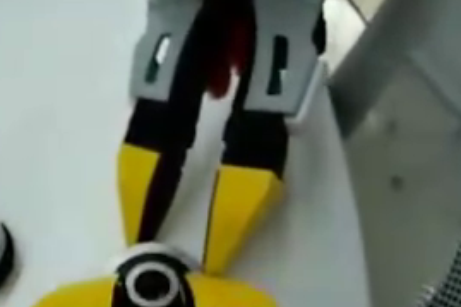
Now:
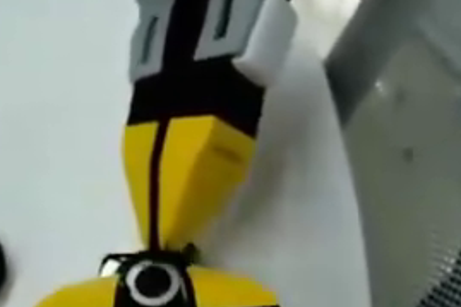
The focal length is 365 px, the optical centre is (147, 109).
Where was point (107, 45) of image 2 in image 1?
[118, 53]
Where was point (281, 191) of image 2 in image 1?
[284, 201]
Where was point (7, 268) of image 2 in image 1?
[16, 256]
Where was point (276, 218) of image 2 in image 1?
[279, 226]
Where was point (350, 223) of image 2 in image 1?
[348, 235]
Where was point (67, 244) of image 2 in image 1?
[77, 239]
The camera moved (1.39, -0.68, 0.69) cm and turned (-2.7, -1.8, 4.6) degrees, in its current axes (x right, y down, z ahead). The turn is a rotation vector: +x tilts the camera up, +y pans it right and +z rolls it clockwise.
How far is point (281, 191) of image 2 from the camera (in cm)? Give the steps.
Same point in image 1: (284, 201)
Lens distortion: too large to triangulate
Estimated depth ~ 16.8 cm
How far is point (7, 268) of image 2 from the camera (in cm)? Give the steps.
Same point in image 1: (16, 256)
Lens distortion: too large to triangulate
Estimated depth ~ 14.8 cm
